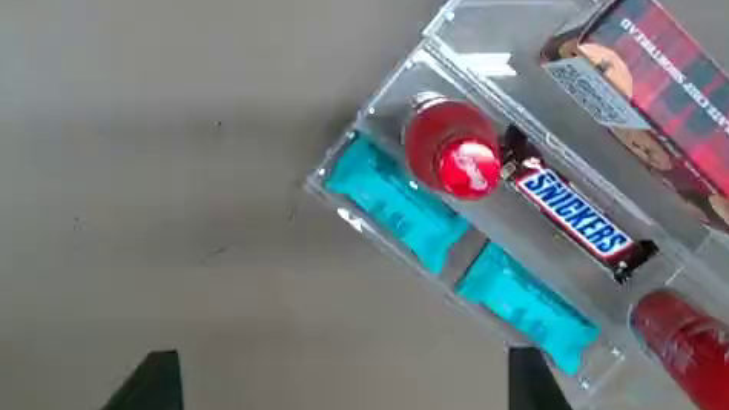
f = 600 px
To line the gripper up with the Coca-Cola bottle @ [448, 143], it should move 3.7 centimetres to the right and 4.4 centimetres up.
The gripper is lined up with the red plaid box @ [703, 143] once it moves 15.8 centimetres to the right and 4.2 centimetres up.
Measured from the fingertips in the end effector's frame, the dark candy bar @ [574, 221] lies 14.4 centimetres to the right, 2.9 centimetres down and 26.4 centimetres forward.
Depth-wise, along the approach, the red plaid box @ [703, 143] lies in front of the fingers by 12.6 centimetres.
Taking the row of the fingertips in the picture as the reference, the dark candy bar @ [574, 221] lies above it.
